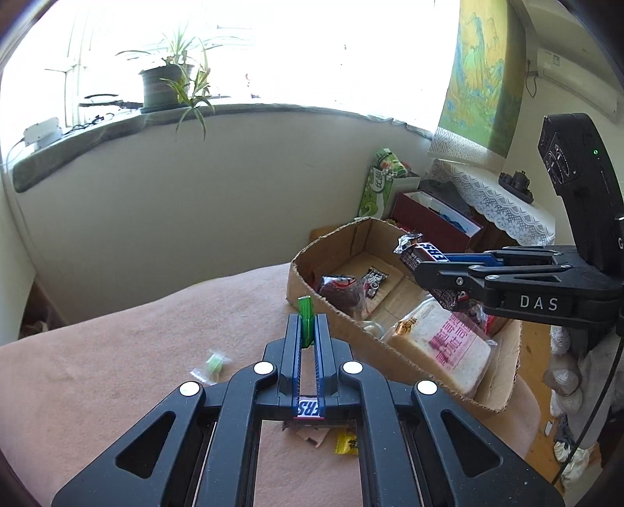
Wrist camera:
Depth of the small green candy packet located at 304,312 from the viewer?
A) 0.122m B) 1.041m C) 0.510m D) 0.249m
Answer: A
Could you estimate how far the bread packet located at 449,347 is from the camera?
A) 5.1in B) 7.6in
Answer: B
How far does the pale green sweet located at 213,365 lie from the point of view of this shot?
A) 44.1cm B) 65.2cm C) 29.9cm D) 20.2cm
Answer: D
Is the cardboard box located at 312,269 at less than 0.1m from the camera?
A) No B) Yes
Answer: A
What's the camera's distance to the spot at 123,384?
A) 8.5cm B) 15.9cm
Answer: B
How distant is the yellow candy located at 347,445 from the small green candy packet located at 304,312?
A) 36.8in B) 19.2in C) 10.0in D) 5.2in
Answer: D
